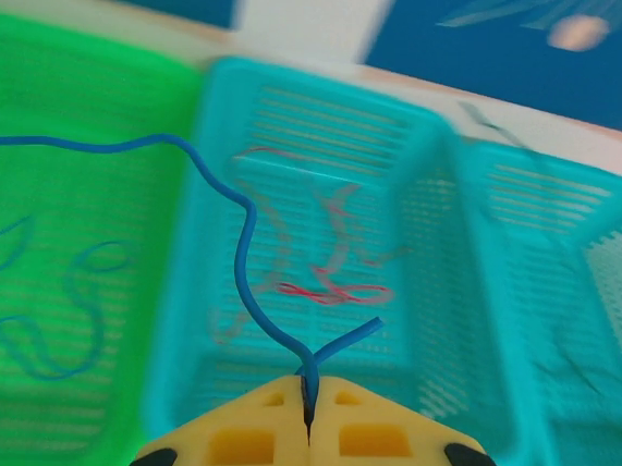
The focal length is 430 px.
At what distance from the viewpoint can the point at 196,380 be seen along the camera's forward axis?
340mm

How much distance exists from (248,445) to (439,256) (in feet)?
1.207

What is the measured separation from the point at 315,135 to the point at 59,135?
0.844ft

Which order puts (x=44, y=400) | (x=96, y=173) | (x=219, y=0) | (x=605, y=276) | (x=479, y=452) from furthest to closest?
(x=605, y=276) → (x=96, y=173) → (x=219, y=0) → (x=44, y=400) → (x=479, y=452)

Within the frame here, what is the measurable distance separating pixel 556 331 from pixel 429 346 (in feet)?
0.636

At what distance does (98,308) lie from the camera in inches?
13.73

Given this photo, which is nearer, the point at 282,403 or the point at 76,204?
the point at 282,403

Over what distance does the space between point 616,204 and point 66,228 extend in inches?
23.76

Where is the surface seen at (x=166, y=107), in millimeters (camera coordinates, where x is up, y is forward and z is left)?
(121, 412, 140)

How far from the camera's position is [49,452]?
290mm

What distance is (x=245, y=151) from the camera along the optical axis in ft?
1.538

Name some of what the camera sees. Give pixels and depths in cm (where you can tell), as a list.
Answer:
- blue cable (241, 243)
- green basket (55, 89): 39.7 cm

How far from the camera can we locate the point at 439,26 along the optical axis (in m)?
0.399

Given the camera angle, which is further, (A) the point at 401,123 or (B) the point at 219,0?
(A) the point at 401,123

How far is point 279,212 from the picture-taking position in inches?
17.81

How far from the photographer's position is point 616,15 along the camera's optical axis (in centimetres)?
39.7

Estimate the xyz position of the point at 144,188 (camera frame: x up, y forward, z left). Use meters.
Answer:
(0.043, 0.419, 0.164)

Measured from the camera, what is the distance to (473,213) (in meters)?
0.396
